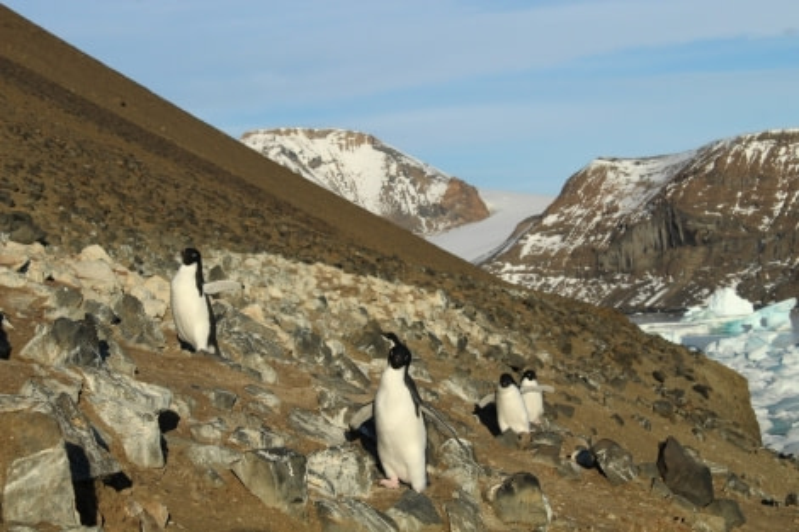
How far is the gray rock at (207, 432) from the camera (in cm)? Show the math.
Endpoints: (189, 429), (226, 429)
True span ≈ 29.7 cm
Span in the image = 226 - 189 = 37 px
Focal length ≈ 1130 px
Distance = focal length · true span / span in the image = 1130 · 29.7 / 37 = 907.1 cm
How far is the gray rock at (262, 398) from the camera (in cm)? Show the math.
Endpoints: (244, 387), (280, 405)
True span ≈ 37.9 cm
Span in the image = √((280 - 244)² + (405 - 387)²) = 40 px
Distance = focal length · true span / span in the image = 1130 · 37.9 / 40 = 1070.7 cm
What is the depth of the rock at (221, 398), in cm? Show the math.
Endpoints: (208, 397), (237, 397)
True span ≈ 25.5 cm
Span in the image = 237 - 208 = 29 px
Distance = focal length · true span / span in the image = 1130 · 25.5 / 29 = 993.6 cm
